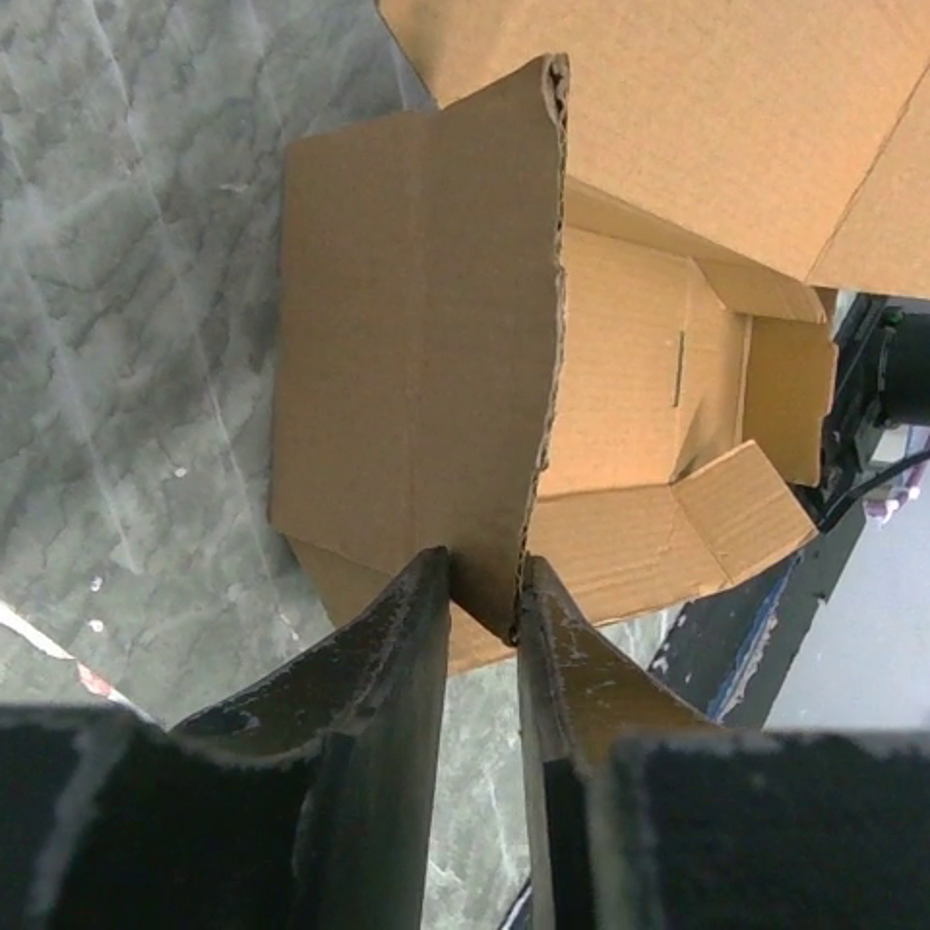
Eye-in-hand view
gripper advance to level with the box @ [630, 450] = 12.4cm
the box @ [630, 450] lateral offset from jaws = 4.7cm to the right
